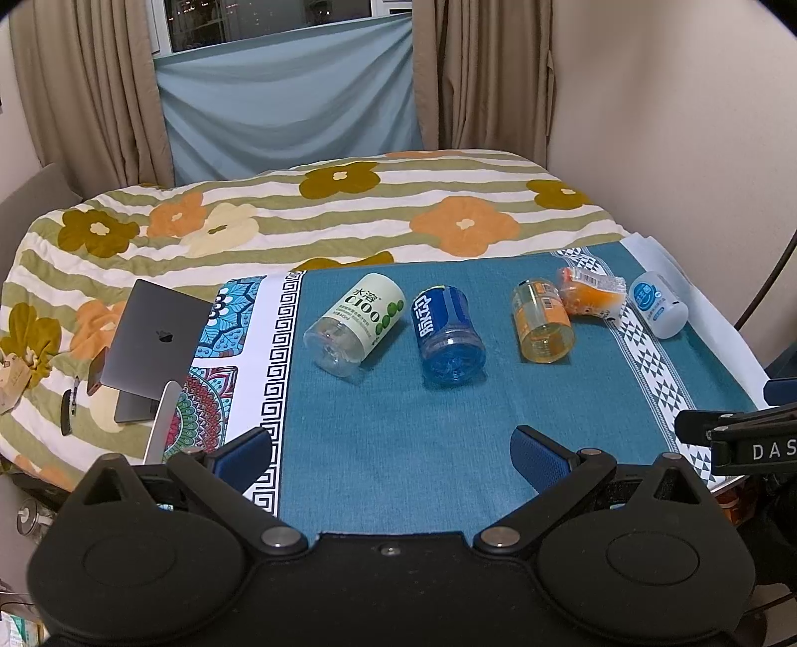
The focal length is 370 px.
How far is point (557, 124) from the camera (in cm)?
121.5
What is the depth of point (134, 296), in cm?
63.6
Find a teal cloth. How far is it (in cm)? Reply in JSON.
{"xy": [386, 452], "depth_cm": 33.1}
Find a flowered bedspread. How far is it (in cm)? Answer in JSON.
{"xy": [441, 205], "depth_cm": 98.7}
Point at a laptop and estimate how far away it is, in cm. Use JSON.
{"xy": [162, 324], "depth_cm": 65.0}
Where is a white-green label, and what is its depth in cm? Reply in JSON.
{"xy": [372, 306], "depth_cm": 38.0}
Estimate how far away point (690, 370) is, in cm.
35.8
